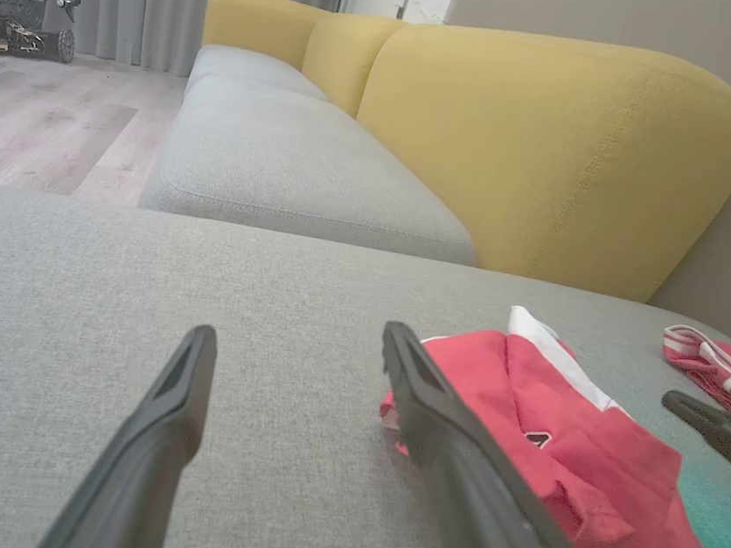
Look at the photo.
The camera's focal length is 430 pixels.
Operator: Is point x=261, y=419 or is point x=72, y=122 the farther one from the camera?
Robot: Point x=72, y=122 is more distant.
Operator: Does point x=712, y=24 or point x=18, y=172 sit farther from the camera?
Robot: I think point x=18, y=172.
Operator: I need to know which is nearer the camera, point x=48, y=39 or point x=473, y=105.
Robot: The nearer one is point x=473, y=105.
